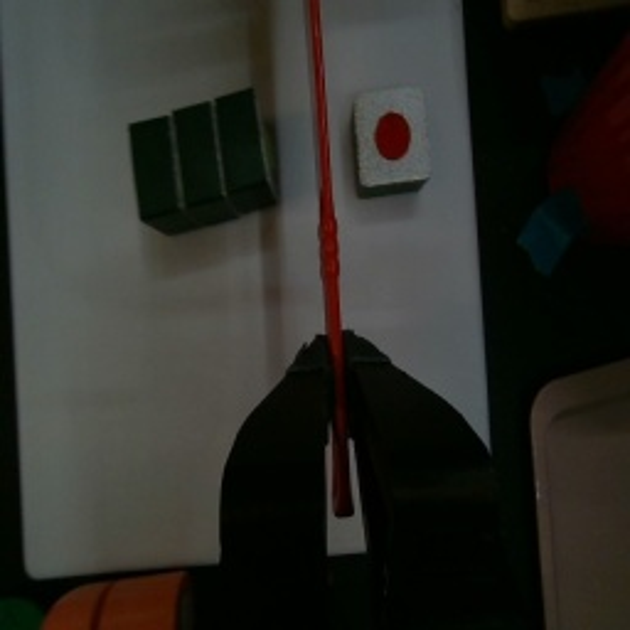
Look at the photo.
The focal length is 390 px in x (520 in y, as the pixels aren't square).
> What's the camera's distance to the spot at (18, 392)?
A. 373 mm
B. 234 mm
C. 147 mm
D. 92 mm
B
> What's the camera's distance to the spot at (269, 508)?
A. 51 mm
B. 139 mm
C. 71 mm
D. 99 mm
C
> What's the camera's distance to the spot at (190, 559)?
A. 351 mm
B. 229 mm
B
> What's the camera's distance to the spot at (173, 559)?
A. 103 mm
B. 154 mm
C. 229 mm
C
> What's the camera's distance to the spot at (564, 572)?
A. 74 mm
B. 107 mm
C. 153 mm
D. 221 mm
D
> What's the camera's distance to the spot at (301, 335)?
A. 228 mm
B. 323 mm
A
